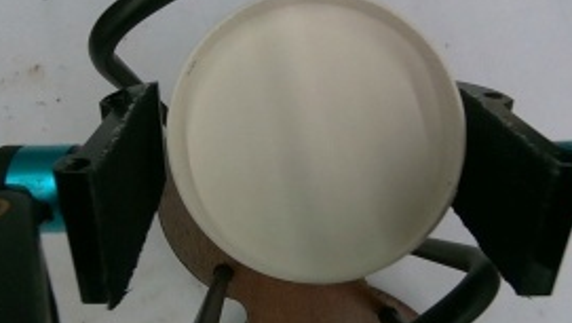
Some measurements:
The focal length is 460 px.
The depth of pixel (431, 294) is 22 centimetres.
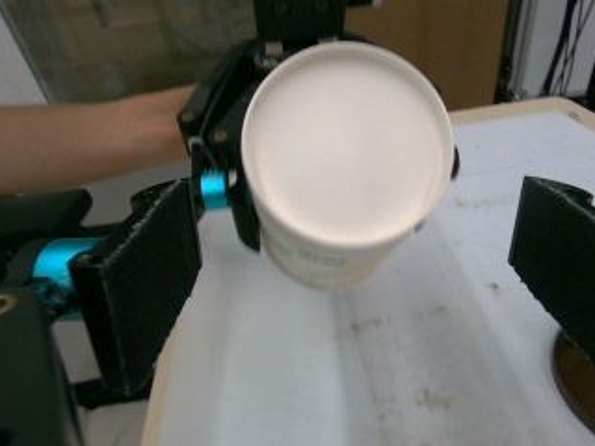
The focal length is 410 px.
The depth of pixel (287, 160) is 11 centimetres.
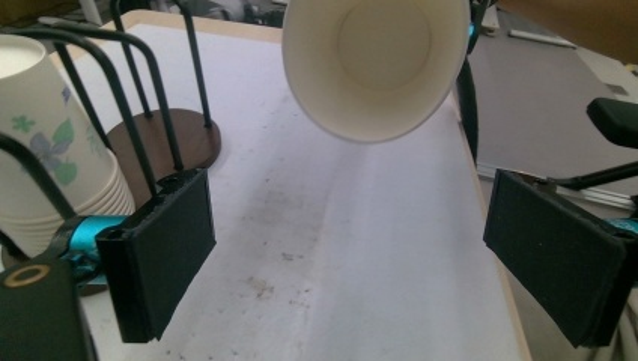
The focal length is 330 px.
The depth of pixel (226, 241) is 25 centimetres.
